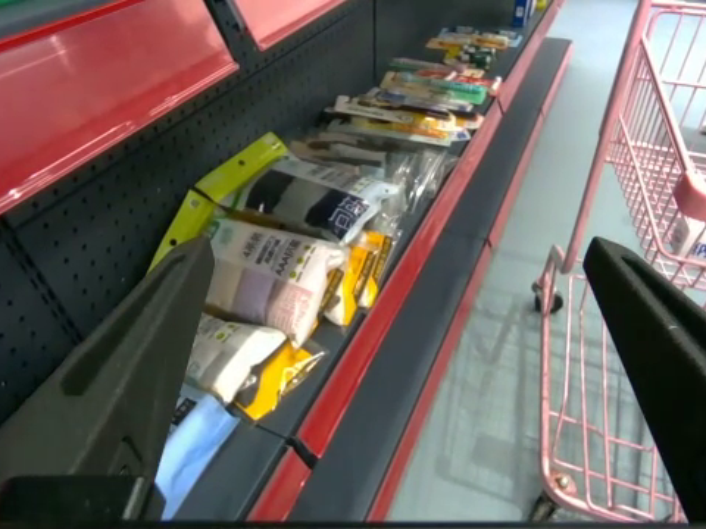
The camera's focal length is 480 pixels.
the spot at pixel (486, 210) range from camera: 1356 mm
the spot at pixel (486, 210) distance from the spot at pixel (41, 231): 1095 mm
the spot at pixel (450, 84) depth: 1056 mm
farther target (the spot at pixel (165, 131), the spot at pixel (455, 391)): the spot at pixel (455, 391)
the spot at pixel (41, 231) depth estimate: 526 mm
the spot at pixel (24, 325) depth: 514 mm
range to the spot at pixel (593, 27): 2828 mm
